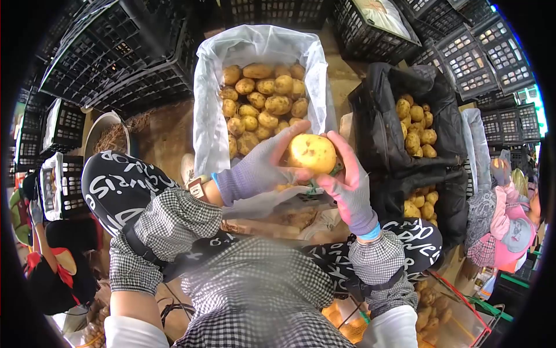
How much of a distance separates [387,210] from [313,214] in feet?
0.959

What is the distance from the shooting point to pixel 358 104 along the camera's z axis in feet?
2.106

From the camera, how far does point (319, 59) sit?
41.2 cm

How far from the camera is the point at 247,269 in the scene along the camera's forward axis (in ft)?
1.061

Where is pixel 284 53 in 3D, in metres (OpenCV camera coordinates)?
(0.009, -0.391, 0.466)

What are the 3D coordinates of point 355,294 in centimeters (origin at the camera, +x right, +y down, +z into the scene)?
(15.8, 24.9, 30.0)

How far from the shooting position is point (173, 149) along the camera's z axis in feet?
2.160

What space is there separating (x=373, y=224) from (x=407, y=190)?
265 mm

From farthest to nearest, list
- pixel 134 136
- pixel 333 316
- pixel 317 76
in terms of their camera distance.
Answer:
pixel 134 136 > pixel 333 316 > pixel 317 76

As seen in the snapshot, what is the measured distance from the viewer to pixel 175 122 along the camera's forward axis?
648 millimetres

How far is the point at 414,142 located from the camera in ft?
1.841

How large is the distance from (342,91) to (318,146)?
25.16 inches

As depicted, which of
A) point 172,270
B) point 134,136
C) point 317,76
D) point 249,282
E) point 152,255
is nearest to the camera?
point 152,255

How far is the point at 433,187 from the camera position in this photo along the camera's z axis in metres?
0.655

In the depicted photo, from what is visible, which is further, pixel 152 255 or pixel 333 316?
pixel 333 316

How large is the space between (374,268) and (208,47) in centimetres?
65.8

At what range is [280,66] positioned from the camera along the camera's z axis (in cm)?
53.0

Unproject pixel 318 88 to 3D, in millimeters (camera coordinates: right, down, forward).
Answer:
(98, -235, 423)

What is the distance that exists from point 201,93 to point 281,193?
32.0 centimetres

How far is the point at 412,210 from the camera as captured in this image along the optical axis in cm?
56.1

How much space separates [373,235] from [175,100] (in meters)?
0.824

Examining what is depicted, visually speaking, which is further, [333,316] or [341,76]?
[341,76]
